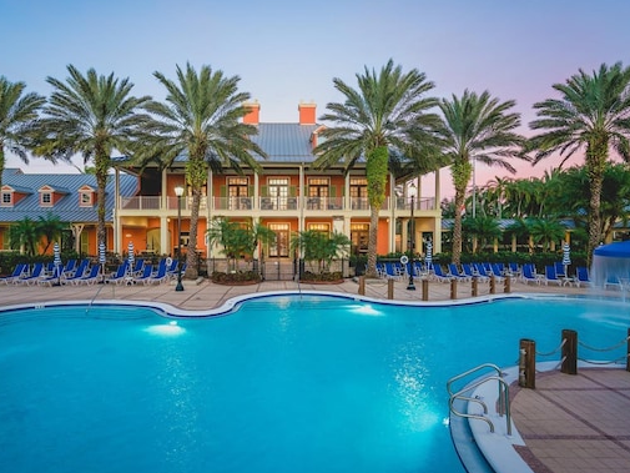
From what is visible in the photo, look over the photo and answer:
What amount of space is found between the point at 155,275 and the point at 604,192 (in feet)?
102

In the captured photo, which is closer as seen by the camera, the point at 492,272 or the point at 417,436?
the point at 417,436

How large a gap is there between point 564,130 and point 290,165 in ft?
54.3

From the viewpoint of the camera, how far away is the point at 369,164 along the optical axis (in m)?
20.6

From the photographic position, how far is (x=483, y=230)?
2835 centimetres

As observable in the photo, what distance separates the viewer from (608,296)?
17.0 m

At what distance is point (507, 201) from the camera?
52370mm

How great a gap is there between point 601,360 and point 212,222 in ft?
56.5

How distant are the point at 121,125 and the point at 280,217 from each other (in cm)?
1217

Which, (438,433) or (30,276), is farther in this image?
(30,276)

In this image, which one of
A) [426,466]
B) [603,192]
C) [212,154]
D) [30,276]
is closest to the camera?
[426,466]

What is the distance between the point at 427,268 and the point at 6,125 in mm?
24844

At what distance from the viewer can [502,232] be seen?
94.6 ft

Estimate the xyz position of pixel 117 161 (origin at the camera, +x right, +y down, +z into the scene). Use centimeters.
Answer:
(-1337, -506, 2272)

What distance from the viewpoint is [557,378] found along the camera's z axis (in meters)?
6.99

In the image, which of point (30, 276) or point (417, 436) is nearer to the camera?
point (417, 436)

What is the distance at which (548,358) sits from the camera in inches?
355

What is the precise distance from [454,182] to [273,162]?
482 inches

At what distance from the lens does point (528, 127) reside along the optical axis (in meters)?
21.4

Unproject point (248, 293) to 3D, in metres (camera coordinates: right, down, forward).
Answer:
(-3.00, 2.57, 15.50)

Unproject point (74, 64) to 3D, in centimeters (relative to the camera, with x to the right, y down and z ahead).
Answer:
(-1356, -968, 1870)

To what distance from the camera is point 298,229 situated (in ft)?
89.6

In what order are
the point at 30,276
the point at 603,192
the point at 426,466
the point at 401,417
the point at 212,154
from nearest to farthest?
the point at 426,466
the point at 401,417
the point at 30,276
the point at 212,154
the point at 603,192
